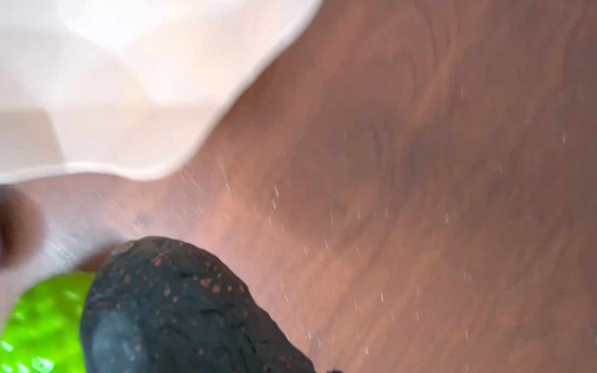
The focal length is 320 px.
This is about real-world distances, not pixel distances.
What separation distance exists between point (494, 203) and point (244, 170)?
6.46 inches

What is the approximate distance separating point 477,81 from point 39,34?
0.282m

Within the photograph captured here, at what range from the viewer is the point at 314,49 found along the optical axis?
0.218 m

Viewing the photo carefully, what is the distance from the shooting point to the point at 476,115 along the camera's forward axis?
23.9 centimetres

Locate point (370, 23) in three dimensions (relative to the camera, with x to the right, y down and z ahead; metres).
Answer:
(0.042, -0.095, 0.225)

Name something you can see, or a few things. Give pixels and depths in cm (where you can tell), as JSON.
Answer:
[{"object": "avocado", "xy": [192, 363]}, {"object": "bowl", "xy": [104, 80], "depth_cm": 18.2}]

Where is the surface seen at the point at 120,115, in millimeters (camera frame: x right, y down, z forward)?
(-103, -39, 168)

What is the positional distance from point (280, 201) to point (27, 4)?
20.5 cm

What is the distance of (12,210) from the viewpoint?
18.5cm

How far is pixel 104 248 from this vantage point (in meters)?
0.198

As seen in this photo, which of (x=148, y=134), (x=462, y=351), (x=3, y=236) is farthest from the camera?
(x=462, y=351)

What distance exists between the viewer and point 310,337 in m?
0.226

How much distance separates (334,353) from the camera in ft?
0.754

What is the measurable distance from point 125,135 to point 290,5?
0.338ft

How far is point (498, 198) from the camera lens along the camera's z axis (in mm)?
244

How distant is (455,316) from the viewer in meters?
0.243

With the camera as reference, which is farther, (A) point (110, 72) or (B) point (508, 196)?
(B) point (508, 196)

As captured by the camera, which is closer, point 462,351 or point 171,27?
point 171,27
